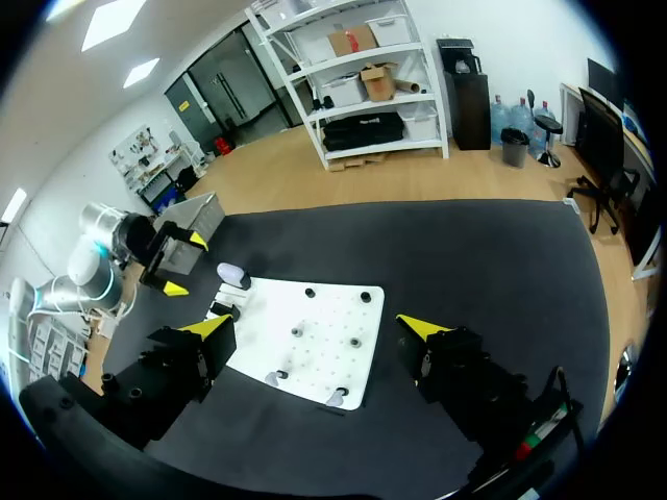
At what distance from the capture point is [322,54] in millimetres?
1295

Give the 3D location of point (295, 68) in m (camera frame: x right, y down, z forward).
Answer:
(-0.361, -2.468, 2.385)

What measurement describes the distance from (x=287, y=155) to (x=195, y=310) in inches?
105.58

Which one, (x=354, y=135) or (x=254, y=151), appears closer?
(x=354, y=135)

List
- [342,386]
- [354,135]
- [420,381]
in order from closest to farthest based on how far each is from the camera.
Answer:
[420,381], [342,386], [354,135]

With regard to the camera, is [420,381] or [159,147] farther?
[159,147]

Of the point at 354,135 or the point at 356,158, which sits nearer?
the point at 354,135

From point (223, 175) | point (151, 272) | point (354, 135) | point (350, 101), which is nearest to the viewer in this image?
point (151, 272)

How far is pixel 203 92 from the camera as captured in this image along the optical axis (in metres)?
3.116

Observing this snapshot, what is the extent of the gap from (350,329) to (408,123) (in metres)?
1.757

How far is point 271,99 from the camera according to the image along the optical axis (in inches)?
130.11

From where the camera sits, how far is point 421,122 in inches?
57.02

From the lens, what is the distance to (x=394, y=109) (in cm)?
172.1

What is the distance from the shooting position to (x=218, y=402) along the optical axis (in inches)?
9.43

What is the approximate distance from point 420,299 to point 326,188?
172.2 centimetres

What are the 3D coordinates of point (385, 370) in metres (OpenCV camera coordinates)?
(0.071, 0.143, 0.209)

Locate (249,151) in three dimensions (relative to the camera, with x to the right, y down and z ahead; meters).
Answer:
(-1.294, -1.655, 3.622)

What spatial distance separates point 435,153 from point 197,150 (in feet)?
15.388

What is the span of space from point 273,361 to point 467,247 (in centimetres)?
31.0

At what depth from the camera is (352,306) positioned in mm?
274

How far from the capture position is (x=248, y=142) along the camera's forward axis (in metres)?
4.078

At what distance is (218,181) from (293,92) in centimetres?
225.3

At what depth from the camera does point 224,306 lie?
1.068ft
